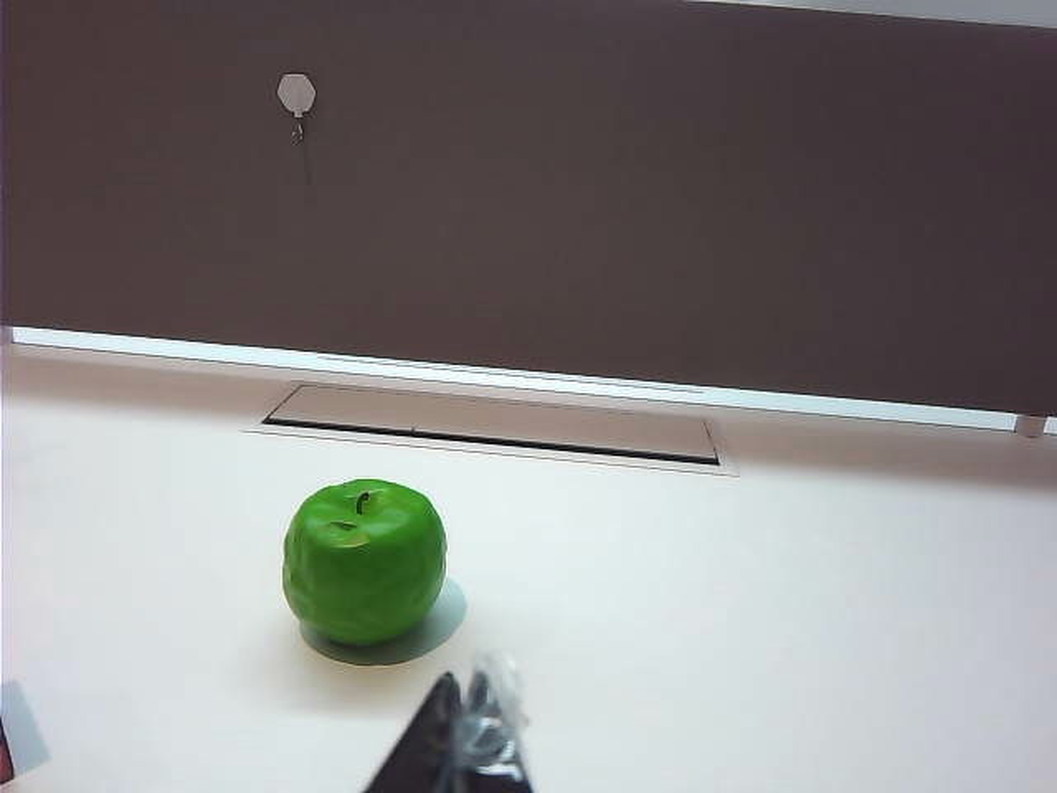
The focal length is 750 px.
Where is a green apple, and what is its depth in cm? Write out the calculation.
Location: (365, 546)
Endpoints: (364, 479), (364, 643)
Span in the image = 643 − 479 = 164 px
Physical span ≈ 7.9 cm
Distance = focal length × physical span / span in the image = 750 × 7.9 / 164 = 36.1 cm
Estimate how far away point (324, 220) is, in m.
0.674
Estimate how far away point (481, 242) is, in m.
0.673
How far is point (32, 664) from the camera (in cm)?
34.6
